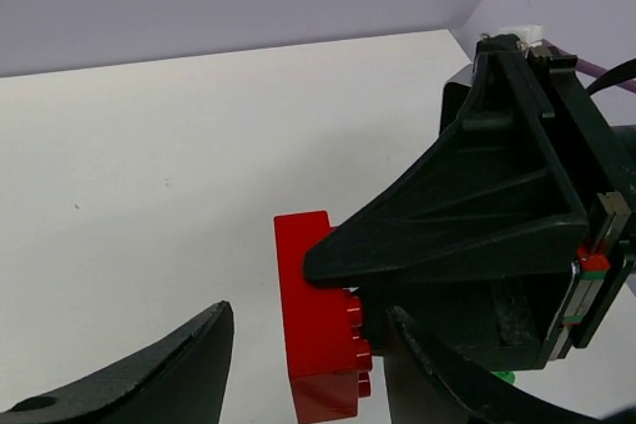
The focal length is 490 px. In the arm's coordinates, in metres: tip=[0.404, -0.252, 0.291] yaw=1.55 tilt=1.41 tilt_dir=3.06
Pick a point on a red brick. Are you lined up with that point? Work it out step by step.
Red brick: at (322, 327)
Spot straight below the gripper: (305, 312)
Gap right in the picture: about 0.001 m
Gap up in the picture: about -0.007 m
Picture right, in the arm's axes = (cos(yaw), sin(yaw)) = (cos(1.55), sin(1.55)) = (0.021, 1.000)
Picture up, in the arm's axes = (-sin(yaw), cos(yaw)) = (-1.000, 0.021)
Move = gap right * picture right + gap up * picture up = 0.001 * (0.021, 1.000) + (-0.007) * (-1.000, 0.021) = (0.007, 0.001) m
New position = tip + move = (0.404, -0.252) + (0.007, 0.001) = (0.411, -0.251) m
Length of the move = sqrt(0.007^2 + 0.001^2) = 0.007 m
Lined up (within 0.02 m)? 0.007 < 0.02, so yes
